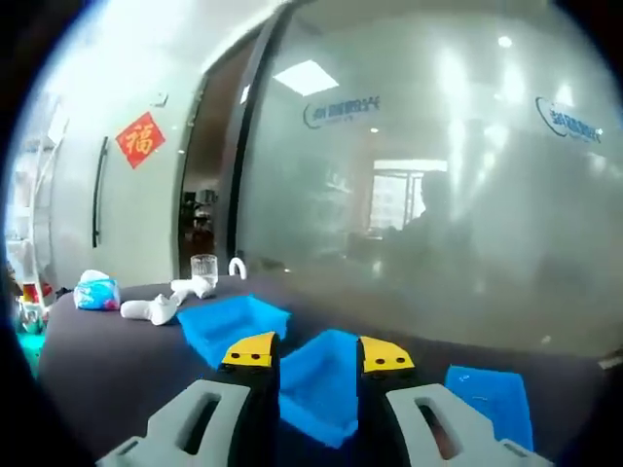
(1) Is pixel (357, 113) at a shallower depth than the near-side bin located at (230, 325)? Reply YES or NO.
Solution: NO
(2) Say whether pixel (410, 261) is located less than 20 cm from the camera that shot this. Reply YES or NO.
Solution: NO
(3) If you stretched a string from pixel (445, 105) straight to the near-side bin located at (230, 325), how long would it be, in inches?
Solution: Around 25.3 in
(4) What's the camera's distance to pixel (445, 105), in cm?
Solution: Around 32.6 cm
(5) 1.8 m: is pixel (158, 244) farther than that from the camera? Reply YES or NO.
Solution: NO
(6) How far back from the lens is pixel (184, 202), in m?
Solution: Around 1.308 m
